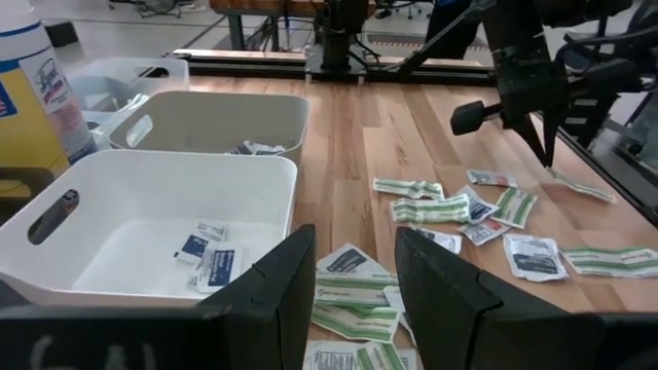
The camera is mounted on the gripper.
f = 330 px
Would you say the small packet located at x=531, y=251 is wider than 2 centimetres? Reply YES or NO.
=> YES
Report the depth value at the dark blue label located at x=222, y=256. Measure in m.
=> I'd estimate 0.299 metres.
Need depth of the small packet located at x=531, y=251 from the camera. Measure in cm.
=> Maybe 32.5 centimetres.
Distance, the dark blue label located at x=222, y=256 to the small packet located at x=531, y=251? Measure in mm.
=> ~296 millimetres
